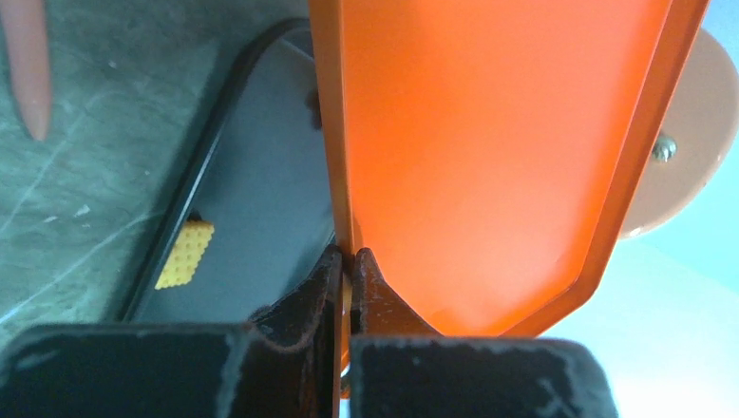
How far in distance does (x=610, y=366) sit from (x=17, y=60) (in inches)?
40.20

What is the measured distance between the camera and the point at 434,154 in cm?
16.9

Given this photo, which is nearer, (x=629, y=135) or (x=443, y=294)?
(x=443, y=294)

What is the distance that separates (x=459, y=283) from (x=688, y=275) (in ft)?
3.002

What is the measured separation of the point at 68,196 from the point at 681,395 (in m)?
1.052

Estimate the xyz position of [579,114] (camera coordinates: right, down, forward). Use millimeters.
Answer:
(112, -50, 216)

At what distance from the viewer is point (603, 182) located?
266 mm

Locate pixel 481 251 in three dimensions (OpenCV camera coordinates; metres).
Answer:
(0.061, 0.023, 0.223)

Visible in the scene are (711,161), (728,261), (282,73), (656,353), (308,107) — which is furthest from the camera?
(656,353)

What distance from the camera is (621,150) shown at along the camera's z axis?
10.19 inches

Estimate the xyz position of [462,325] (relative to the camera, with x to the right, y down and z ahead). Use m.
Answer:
(0.056, 0.071, 0.250)

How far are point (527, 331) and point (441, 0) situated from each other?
0.803ft

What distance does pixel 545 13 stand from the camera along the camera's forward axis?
0.168 m

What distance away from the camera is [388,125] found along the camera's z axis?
0.149 metres

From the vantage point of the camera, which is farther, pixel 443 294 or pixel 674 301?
pixel 674 301

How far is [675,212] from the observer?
1.156ft

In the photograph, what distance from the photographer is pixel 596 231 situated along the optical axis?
0.289 m

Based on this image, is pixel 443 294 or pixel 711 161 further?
pixel 711 161

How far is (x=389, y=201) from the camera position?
167 mm

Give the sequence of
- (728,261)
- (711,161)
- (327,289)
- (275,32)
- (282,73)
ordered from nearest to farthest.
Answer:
(327,289), (275,32), (282,73), (711,161), (728,261)

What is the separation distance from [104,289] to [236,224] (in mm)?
90

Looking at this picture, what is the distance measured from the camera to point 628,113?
0.800 feet

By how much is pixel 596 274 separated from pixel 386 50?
25.3cm
